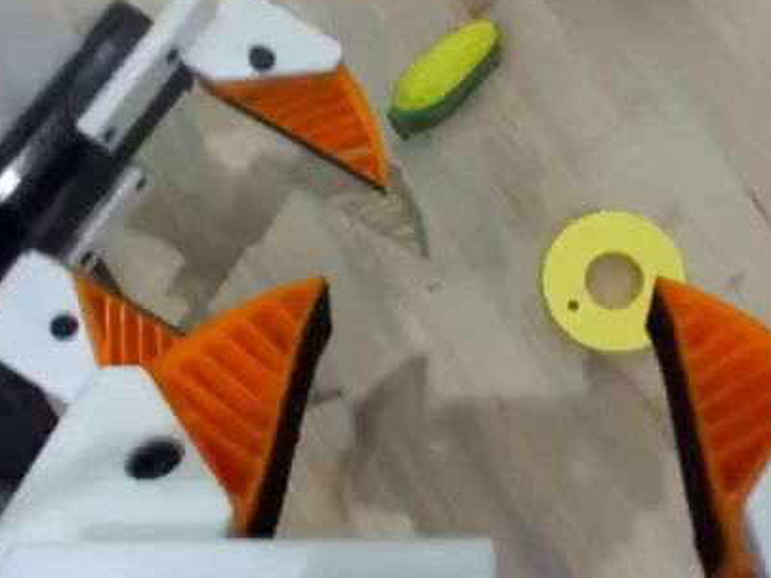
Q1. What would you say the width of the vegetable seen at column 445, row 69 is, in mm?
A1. It measures about 39 millimeters.

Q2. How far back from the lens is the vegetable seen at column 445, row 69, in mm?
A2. It's 435 millimeters away.

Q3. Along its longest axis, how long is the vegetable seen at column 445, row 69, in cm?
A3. About 9 centimeters, I think.

